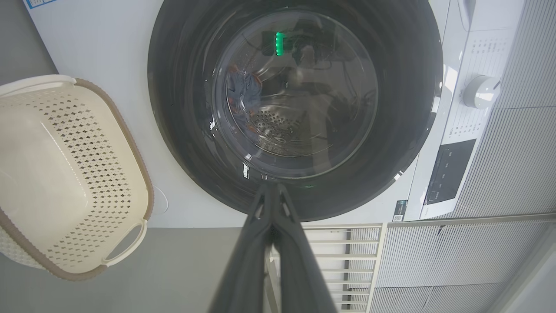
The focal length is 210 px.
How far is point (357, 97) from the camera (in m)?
0.378
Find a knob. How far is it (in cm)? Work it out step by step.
Pixel: (481, 94)
Edge pixels: (477, 108), (486, 75)
Apparent span = sqrt((486 - 477)^2 + (108 - 75)^2) = 34 px
True span: about 5.6 cm
Depth = focal length * true span / apparent span = 210 * 5.6 / 34 = 34.6 cm
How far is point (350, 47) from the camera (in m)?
0.343
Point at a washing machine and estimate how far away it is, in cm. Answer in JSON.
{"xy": [323, 96], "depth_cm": 39.1}
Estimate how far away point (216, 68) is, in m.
0.367
